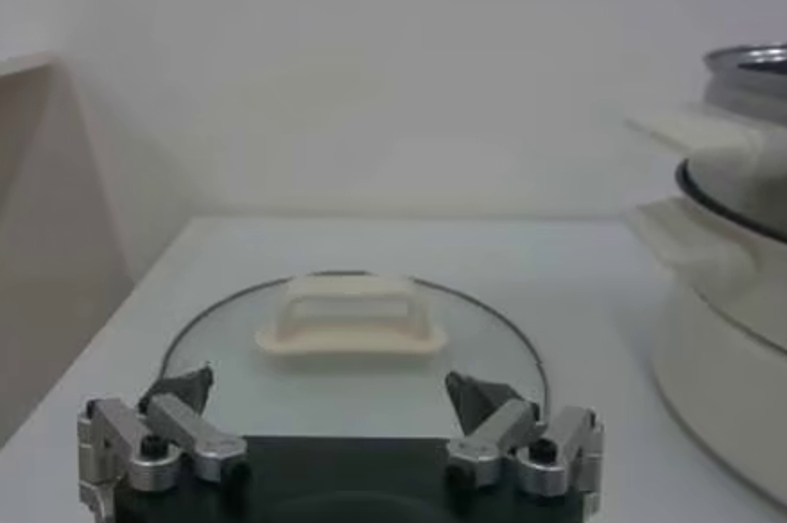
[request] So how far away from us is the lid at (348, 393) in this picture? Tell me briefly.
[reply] The camera sees the lid at (348, 393) at a depth of 16.5 in.
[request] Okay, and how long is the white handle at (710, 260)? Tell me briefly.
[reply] From one end to the other, the white handle at (710, 260) is roughly 2.9 in.
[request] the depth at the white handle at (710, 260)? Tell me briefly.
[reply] From where the picture was taken, the white handle at (710, 260) is about 11.9 in away.
